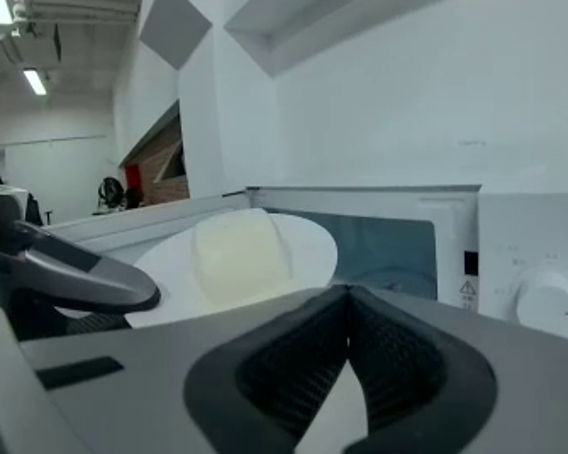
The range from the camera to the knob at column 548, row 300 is 106 mm.
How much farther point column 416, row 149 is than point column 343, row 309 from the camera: 340 mm.
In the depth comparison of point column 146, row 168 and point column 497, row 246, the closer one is point column 497, row 246.
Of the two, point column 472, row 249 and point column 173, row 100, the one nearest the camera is point column 472, row 249.
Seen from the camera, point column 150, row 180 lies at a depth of 2939 mm.
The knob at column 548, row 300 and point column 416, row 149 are 416 mm apart.
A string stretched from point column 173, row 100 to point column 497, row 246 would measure 1515 mm.
